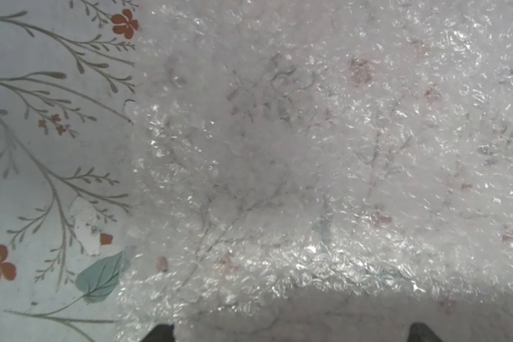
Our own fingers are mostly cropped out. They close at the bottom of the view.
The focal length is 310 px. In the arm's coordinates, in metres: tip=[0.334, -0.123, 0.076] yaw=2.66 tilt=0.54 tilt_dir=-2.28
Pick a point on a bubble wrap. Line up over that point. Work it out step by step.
Bubble wrap: at (355, 82)
Where the gripper would land: (284, 275)
Offset right in the image ≈ 0.040 m
Offset up in the image ≈ 0.098 m
Image right, in the arm's axes = (cos(yaw), sin(yaw)) = (cos(2.66), sin(2.66)) = (-0.886, 0.463)
Image up, in the arm's axes = (-sin(yaw), cos(yaw)) = (-0.463, -0.886)
Move = offset right × image right + offset up × image up = 0.040 × (-0.886, 0.463) + 0.098 × (-0.463, -0.886) = (-0.081, -0.068) m
New position = tip + move = (0.334, -0.123) + (-0.081, -0.068) = (0.253, -0.191) m
Length of the move = √((-0.081)² + (-0.068)²) = 0.106 m
Lined up already (within 0.02 m)? 0.106 ≥ 0.02, so no
